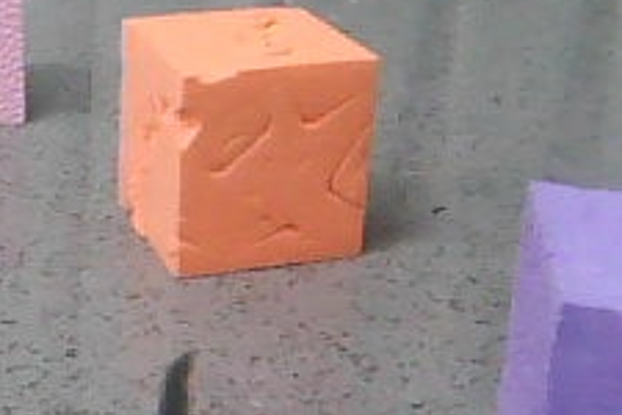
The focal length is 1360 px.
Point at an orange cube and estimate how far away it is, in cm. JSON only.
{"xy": [252, 139], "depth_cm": 38.2}
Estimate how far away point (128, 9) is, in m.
0.68
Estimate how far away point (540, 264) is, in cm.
27.7
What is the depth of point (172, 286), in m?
0.39
